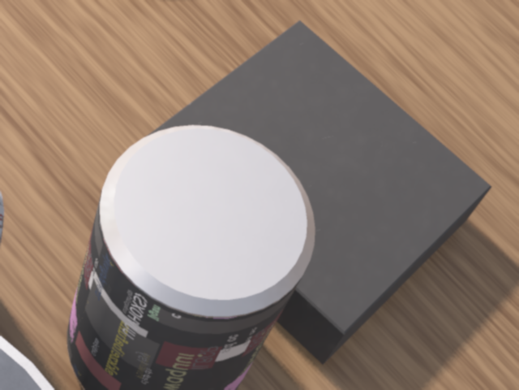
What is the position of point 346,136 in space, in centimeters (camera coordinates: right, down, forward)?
(3.8, -2.6, 54.2)

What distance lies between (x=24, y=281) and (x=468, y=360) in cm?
19.3

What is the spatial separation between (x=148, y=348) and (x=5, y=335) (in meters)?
0.092

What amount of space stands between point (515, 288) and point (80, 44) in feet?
0.752

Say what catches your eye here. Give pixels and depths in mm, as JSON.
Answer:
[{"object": "box", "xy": [346, 177], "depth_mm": 530}]

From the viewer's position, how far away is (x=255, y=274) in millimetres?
404

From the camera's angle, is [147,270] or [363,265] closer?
[147,270]

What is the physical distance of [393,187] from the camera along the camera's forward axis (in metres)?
0.533

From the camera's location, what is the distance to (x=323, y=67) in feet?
1.833

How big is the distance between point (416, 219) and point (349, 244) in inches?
1.36

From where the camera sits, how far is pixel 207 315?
0.396 m

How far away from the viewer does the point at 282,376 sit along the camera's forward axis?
51.0 centimetres

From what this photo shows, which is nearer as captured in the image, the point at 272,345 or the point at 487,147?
the point at 272,345

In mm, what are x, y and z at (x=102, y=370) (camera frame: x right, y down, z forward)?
(-58, 65, 457)

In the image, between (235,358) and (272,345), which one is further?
(272,345)

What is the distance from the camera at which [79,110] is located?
1.816 ft

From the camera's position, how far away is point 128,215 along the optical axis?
404mm

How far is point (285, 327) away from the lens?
1.703 ft
